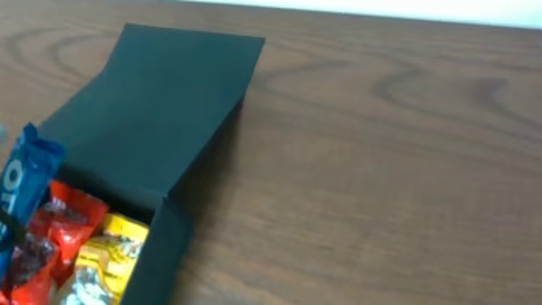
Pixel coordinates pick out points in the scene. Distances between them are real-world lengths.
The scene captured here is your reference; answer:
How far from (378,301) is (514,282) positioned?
11.1 centimetres

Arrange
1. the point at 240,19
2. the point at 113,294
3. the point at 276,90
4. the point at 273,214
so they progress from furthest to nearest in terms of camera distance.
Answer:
the point at 240,19, the point at 276,90, the point at 273,214, the point at 113,294

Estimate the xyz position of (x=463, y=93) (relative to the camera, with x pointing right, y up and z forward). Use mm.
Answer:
(188, 57, 543)

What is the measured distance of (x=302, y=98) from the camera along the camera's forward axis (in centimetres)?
57.4

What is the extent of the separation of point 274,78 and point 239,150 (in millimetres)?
98

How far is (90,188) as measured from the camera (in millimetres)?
500

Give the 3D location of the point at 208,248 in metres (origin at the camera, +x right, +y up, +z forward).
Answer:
(-0.066, -0.100, 0.513)

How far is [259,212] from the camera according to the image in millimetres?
521

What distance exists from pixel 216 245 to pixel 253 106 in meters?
0.167

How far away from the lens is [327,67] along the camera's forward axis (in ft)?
1.925

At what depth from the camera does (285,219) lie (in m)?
0.513

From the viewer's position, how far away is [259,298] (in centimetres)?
48.1

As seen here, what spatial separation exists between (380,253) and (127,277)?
0.765 feet

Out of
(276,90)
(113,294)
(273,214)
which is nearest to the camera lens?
(113,294)

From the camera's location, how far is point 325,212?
510 millimetres

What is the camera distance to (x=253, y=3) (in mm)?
655

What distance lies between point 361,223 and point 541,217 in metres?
0.149

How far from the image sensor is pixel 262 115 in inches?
22.59

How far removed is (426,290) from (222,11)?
0.411 meters

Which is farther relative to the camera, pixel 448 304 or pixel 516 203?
pixel 516 203

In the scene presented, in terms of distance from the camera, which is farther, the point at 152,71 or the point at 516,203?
the point at 152,71

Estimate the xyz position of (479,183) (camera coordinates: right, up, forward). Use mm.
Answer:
(189, -30, 498)

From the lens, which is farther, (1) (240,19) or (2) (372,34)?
(1) (240,19)
